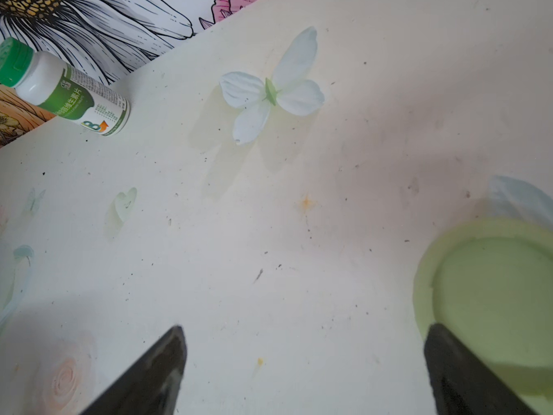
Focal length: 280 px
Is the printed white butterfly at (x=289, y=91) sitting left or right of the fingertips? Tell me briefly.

Compared with the jaws, the printed white butterfly at (x=289, y=91) is off to the left.

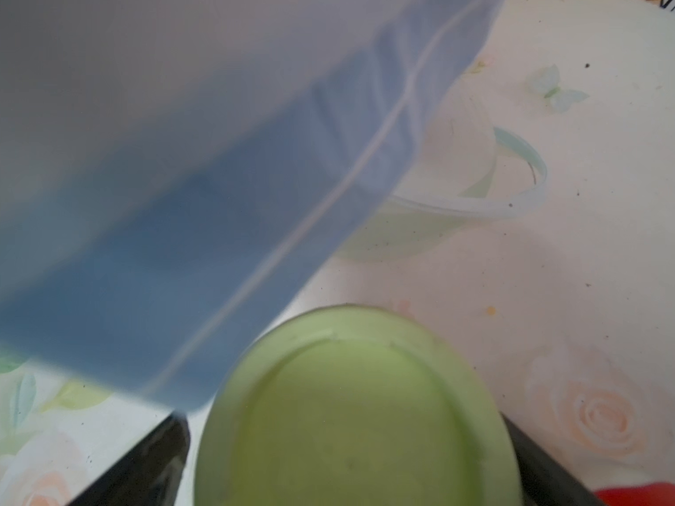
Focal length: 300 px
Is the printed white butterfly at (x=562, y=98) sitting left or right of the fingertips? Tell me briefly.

Compared with the jaws, the printed white butterfly at (x=562, y=98) is off to the right.

